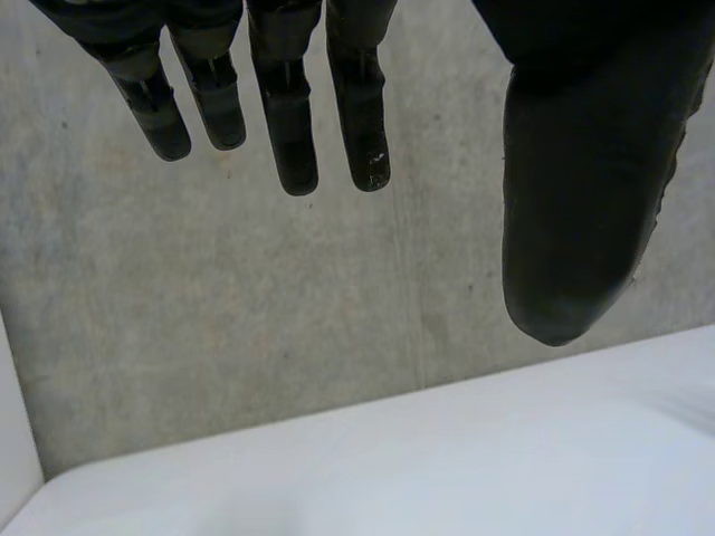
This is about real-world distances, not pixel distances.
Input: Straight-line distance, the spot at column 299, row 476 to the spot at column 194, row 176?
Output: 16.5 inches
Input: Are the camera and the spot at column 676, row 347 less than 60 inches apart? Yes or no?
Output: yes
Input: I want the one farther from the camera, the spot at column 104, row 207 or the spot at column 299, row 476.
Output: the spot at column 104, row 207
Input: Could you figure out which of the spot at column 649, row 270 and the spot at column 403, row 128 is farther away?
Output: the spot at column 649, row 270
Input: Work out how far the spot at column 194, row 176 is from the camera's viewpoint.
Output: 24.2 inches
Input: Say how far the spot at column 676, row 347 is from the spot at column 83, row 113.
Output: 38.5 inches
